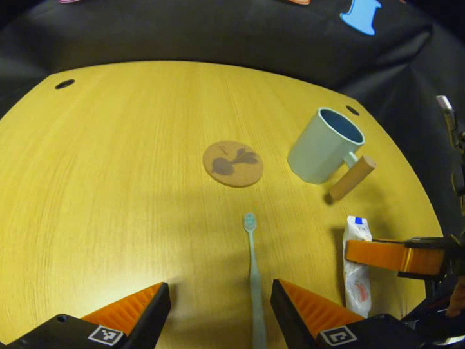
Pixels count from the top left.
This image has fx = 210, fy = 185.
Would the cup get closer to the centre if the camera's view shifted left?
Answer: no
Would a gripper entering from the right border of the photo reach the cup sooner than one entering from the left border?
Answer: yes
